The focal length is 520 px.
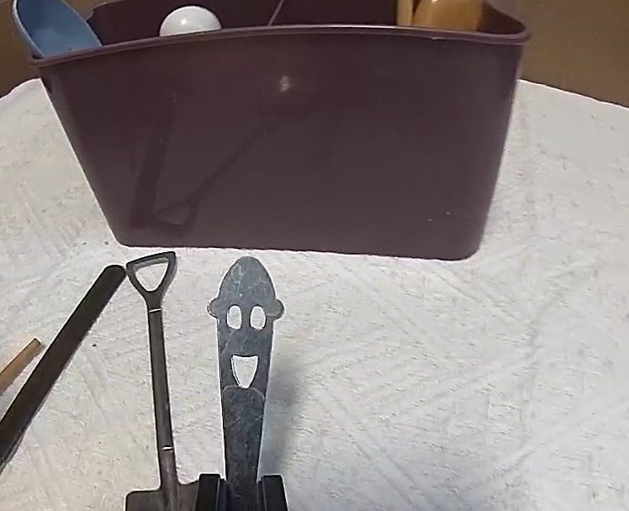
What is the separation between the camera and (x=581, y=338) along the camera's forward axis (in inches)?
7.51

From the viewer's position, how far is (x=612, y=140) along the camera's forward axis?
11.92 inches

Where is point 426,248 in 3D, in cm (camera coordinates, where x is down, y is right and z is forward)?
(-0.4, 4.8, 22.1)

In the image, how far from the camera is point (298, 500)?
0.150 metres

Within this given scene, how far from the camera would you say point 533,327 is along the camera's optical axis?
196 mm

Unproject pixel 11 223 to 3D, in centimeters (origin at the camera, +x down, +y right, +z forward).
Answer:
(-2.6, -17.6, 26.9)

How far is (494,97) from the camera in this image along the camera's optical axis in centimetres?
16.9

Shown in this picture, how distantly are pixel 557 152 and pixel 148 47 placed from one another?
0.237m

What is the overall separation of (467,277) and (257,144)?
0.103 metres

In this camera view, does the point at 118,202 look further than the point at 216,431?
Yes

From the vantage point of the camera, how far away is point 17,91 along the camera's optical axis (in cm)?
42.1

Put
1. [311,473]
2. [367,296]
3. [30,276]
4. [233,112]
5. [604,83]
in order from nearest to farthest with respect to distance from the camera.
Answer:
1. [311,473]
2. [233,112]
3. [367,296]
4. [30,276]
5. [604,83]

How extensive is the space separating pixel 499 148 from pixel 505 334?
7.2cm

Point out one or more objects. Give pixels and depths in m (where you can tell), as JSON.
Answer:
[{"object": "wooden spoon", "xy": [444, 0], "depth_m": 0.199}, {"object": "blue spoon", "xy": [53, 21], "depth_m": 0.179}, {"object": "metal smiley-face spoon", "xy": [242, 374]}, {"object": "white-headed utensil", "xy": [189, 21], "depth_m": 0.167}, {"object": "caddy", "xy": [285, 155], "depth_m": 0.197}]

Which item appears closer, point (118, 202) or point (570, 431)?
point (570, 431)

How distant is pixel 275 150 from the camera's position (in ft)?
0.640

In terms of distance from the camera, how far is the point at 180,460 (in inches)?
6.33

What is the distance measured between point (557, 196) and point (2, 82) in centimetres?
54.3
